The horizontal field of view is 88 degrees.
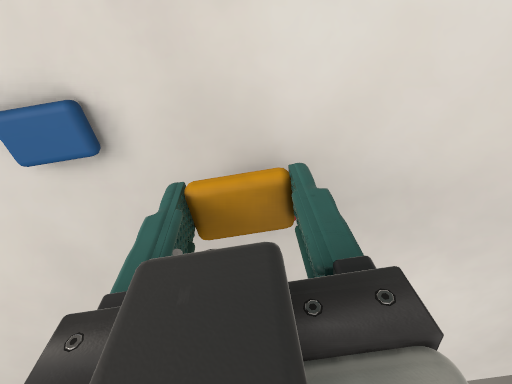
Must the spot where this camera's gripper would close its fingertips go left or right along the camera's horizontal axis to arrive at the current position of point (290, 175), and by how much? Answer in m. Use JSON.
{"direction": "right", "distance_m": 0.028}

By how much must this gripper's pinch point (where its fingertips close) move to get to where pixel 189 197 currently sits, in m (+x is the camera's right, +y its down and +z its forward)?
(-0.026, 0.003, -0.016)

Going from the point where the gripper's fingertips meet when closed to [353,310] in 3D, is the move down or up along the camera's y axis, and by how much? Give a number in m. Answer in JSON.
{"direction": "down", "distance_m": 0.028}

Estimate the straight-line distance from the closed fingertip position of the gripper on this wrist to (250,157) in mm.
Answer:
60

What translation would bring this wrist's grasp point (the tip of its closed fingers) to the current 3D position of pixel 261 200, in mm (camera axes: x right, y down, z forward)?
(12, 4, -13)

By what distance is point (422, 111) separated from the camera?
0.654ft

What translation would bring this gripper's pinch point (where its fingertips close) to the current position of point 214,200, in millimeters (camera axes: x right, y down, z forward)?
(-13, 4, -15)

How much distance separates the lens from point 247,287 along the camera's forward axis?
4.7 centimetres

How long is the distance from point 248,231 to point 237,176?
3.5 centimetres

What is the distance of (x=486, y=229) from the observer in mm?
272

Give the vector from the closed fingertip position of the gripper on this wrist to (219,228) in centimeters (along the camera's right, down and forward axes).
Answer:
(-1.2, 2.1, -0.4)

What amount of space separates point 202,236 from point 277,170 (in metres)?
0.060

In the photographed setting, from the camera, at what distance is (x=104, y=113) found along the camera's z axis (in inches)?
7.32

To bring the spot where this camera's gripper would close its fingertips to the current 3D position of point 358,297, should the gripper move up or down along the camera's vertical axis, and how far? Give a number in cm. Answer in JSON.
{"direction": "down", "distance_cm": 2.6}

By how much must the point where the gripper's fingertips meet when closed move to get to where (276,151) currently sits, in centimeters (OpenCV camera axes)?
(2.6, -3.3, 5.2)

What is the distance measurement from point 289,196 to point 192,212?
55 millimetres

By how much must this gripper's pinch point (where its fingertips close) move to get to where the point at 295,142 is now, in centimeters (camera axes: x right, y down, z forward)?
(4.0, -3.9, 4.9)

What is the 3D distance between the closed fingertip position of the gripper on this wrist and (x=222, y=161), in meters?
0.062

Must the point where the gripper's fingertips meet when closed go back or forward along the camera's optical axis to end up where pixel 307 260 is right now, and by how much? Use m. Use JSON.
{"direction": "back", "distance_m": 0.039}

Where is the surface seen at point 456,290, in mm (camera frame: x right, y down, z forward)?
(248, 122, 327)
